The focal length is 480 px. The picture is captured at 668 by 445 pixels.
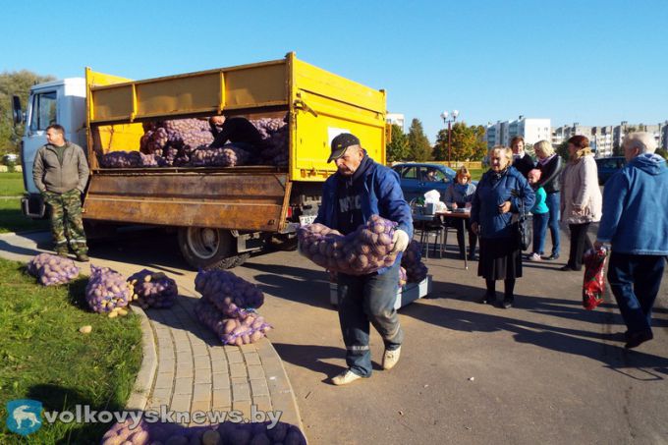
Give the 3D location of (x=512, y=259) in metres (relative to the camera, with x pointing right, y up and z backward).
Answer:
(1.95, -0.41, -5.26)

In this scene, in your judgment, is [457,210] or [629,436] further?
[457,210]

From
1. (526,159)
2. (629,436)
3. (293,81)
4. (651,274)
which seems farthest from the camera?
(526,159)

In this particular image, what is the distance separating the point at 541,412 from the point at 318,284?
3.76 m

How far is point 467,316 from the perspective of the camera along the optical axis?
5.15 metres

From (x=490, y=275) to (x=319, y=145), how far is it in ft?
9.61

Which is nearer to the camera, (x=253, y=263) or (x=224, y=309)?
(x=224, y=309)

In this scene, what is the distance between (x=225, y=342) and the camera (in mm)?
4031

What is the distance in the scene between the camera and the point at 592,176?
22.2 feet

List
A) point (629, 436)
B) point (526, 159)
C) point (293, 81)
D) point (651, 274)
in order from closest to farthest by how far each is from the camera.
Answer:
1. point (629, 436)
2. point (651, 274)
3. point (293, 81)
4. point (526, 159)

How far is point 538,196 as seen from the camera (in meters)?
7.81

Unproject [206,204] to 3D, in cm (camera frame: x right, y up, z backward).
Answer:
(-177, 25, -669)

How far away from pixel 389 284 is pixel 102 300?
293cm

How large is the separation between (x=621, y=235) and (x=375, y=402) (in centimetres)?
249

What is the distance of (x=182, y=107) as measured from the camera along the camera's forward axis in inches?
281

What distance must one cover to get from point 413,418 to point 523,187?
312 centimetres

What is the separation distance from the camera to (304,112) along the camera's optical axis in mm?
6324

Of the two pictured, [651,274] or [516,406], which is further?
[651,274]

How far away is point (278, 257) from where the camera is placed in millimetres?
8297

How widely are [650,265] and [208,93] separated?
5.73 meters

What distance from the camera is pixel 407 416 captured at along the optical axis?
10.3 ft

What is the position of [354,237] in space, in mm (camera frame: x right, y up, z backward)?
(128, -94, -3068)

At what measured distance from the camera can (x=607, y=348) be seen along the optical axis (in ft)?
13.9
